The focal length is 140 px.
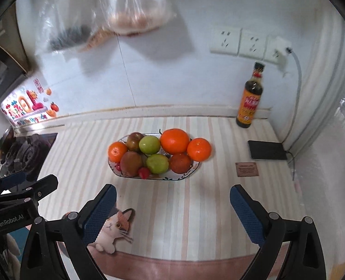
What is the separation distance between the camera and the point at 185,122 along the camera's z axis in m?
0.513

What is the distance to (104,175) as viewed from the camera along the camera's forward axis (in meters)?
0.398

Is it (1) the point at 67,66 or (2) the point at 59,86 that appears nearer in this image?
(1) the point at 67,66

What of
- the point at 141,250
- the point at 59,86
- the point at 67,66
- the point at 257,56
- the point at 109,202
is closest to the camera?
the point at 109,202

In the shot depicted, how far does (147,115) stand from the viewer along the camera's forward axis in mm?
543

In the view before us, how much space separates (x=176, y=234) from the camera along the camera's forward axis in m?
0.284

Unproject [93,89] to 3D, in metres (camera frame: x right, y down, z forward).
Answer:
(-0.299, -0.195, 0.455)

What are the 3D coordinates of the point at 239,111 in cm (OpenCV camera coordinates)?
(23.5, -10.3, 45.8)

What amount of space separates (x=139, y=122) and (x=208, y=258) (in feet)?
1.626

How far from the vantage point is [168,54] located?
36.1 centimetres

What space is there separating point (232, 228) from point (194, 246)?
4.00 inches

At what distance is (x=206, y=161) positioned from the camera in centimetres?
40.5

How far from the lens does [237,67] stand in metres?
0.372

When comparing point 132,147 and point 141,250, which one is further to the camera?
point 132,147

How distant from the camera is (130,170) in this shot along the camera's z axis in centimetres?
34.6

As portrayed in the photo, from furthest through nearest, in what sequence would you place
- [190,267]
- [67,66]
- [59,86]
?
1. [59,86]
2. [67,66]
3. [190,267]

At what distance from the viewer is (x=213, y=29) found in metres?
0.286

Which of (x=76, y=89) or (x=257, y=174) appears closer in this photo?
(x=257, y=174)

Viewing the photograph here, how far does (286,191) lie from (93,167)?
627 millimetres

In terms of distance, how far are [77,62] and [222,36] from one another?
0.470 m

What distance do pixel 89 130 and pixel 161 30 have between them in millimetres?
469

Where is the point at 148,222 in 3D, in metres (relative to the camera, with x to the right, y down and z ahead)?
(-0.059, 0.203, 0.307)

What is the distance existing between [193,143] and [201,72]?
8.92 inches
